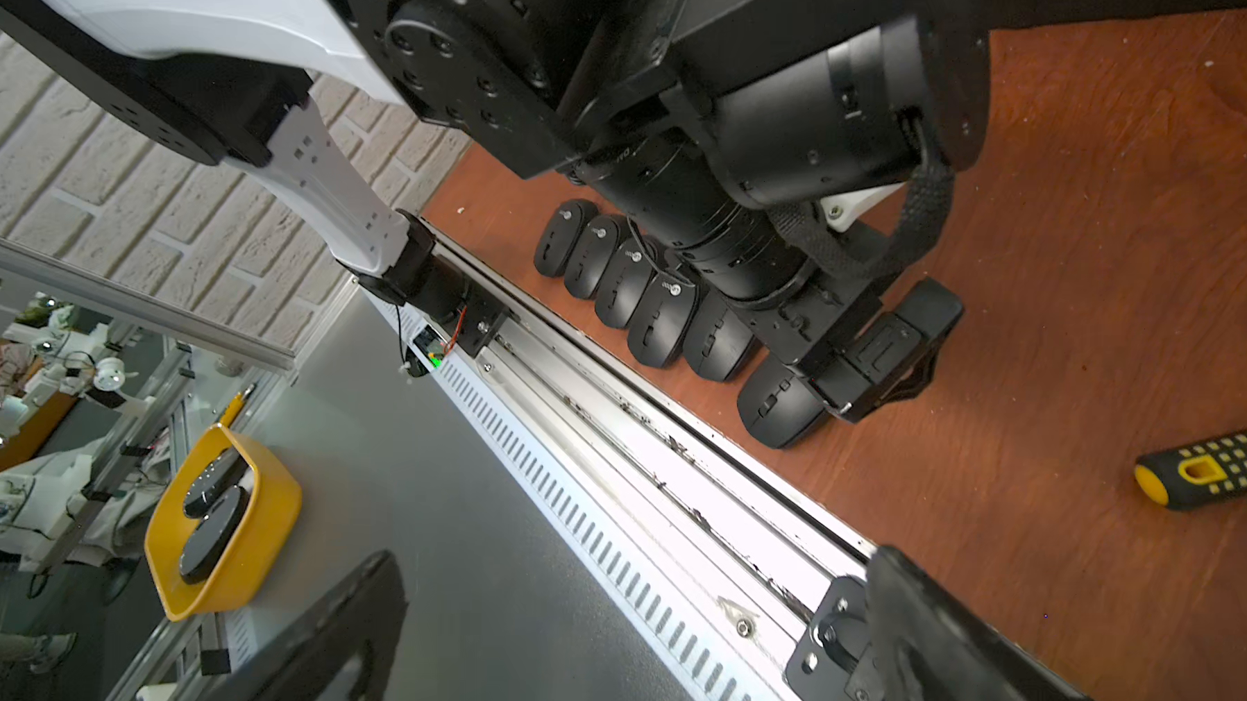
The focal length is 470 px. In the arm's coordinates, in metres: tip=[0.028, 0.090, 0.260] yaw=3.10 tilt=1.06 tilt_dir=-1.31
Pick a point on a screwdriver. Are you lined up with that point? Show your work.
Screwdriver: pixel (1193, 473)
Going straight down, the gripper lands at: (833, 593)
Error right in the picture: about 0.176 m
Error up in the picture: about 0.047 m
Picture right, in the arm's axes = (cos(yaw), sin(yaw)) = (cos(3.10), sin(3.10)) = (-0.999, 0.042)
Picture up, in the arm's axes = (-sin(yaw), cos(yaw)) = (-0.042, -0.999)
Move = error right * picture right + error up * picture up = 0.176 * (-0.999, 0.042) + 0.047 * (-0.042, -0.999) = (-0.178, -0.040) m
Target = tip + move = (0.028, 0.090) + (-0.178, -0.040) = (-0.150, 0.050) m
Length of the move = sqrt((-0.178)^2 + (-0.040)^2) = 0.182 m
Lined up (within 0.02 m)? 0.182 >= 0.02, so no
